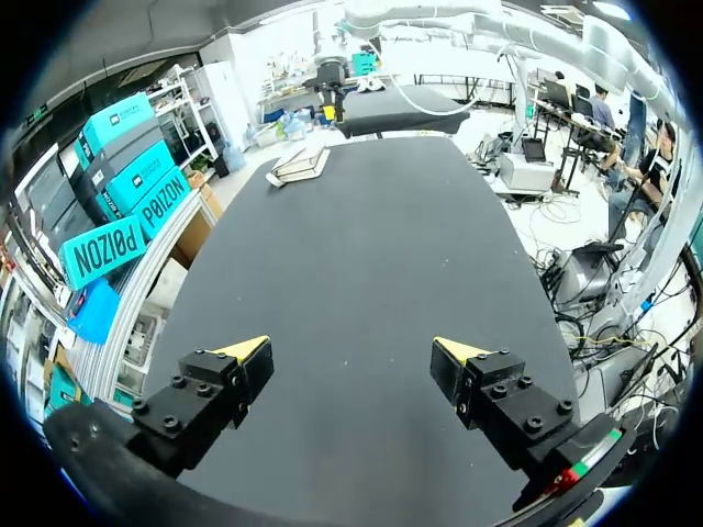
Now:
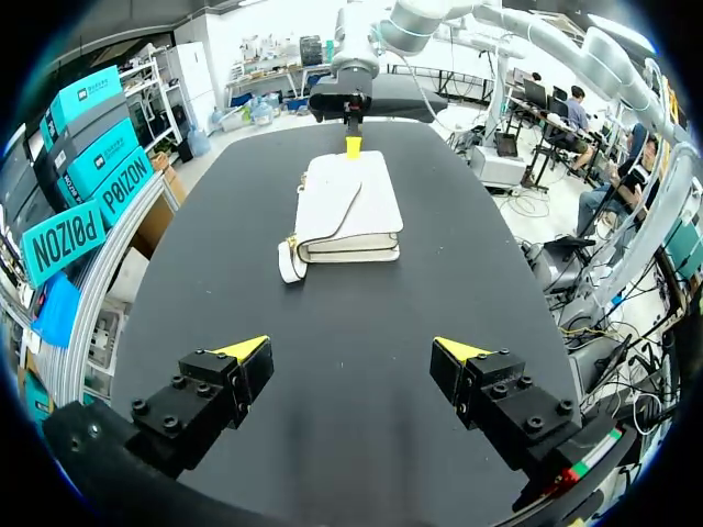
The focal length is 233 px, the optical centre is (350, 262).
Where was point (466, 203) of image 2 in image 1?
[476, 214]
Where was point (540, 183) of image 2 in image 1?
[571, 187]
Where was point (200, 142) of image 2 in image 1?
[236, 158]
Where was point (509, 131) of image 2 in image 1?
[536, 135]
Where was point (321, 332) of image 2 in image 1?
[327, 333]
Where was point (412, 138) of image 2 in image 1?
[430, 152]
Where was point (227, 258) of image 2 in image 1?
[255, 269]
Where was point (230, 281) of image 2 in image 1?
[255, 289]
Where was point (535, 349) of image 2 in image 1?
[535, 359]
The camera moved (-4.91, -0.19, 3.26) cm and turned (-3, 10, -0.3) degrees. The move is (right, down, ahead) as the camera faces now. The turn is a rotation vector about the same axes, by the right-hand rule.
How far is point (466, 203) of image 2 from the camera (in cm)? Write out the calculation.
Match in image 1: (476, 214)
Lens distortion: too large to triangulate
Estimated depth ≈ 39.7 cm
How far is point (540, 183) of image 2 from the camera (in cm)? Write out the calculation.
Match in image 1: (571, 187)
Lens distortion: too large to triangulate
Estimated depth ≈ 169.6 cm
